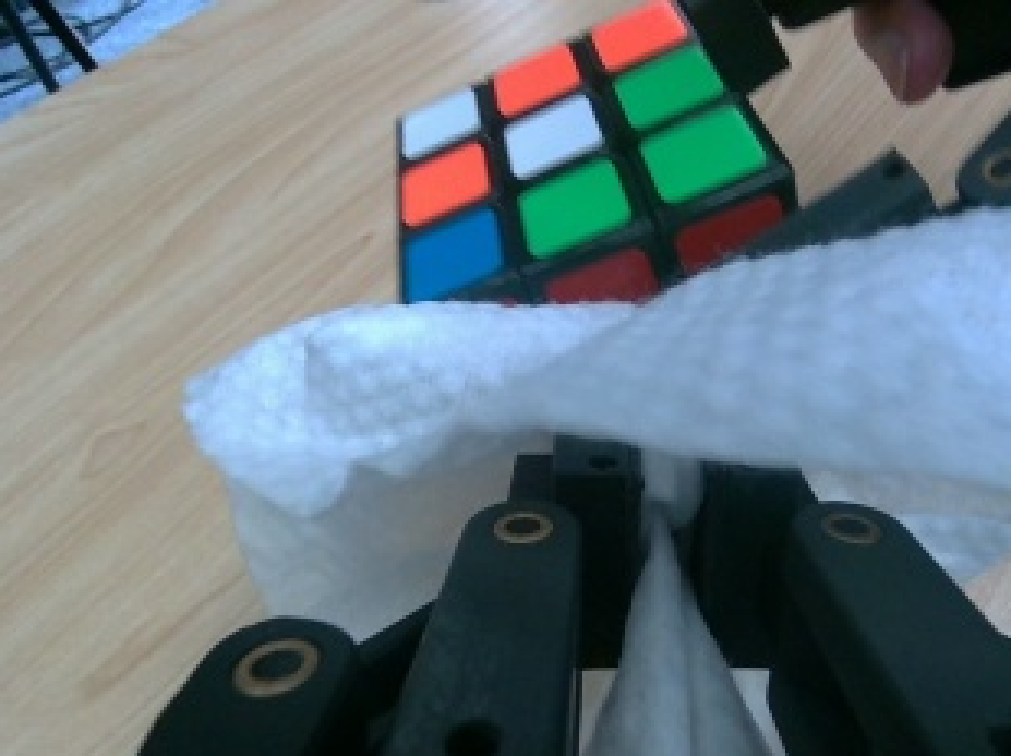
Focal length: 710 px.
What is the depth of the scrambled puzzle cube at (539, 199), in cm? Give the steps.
True size ≈ 5.2 cm
Edges: (399, 266), (745, 102)
Size in the image = √((745 - 399)² + (266 - 102)²) = 383 px
Distance = focal length × true size / size in the image = 710 × 5.2 / 383 = 9.6 cm
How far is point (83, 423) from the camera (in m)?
0.21
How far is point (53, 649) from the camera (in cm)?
17.3
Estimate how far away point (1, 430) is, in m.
0.21
